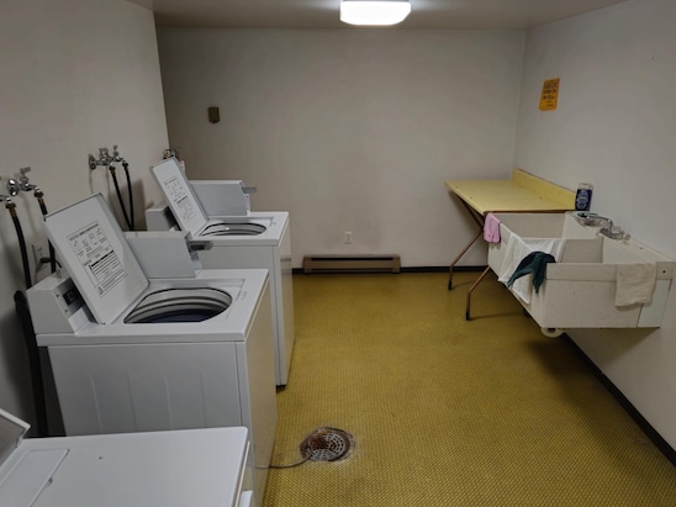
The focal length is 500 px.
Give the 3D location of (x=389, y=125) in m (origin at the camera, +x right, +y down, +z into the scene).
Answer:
(0.44, -1.08, 4.19)

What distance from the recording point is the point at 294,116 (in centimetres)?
418

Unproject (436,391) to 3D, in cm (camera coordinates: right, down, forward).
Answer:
(54, 76, 272)

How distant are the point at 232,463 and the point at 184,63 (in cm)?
369

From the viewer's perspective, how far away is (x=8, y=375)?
164 cm

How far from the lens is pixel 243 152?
4.26 m

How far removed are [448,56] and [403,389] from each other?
2.73 metres

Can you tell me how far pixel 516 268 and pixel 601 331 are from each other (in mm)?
702

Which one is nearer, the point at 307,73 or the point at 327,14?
the point at 327,14

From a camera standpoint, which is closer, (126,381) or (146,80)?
(126,381)

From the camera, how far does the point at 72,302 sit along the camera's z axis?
5.14 ft

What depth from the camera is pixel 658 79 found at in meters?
2.28

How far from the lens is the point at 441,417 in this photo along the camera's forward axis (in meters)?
2.50

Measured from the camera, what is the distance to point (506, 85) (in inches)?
161

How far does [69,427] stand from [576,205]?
2.81 m

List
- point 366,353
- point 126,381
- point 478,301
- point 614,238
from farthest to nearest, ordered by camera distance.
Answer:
point 478,301 → point 366,353 → point 614,238 → point 126,381

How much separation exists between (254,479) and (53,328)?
82cm

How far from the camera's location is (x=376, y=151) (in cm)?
425

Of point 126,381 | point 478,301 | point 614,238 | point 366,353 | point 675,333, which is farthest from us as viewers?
point 478,301

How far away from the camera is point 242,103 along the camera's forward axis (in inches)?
163

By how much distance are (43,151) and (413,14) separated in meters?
2.30

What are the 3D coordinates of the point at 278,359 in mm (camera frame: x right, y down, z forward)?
(-323, 576, 2702)

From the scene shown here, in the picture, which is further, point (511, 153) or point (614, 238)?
point (511, 153)
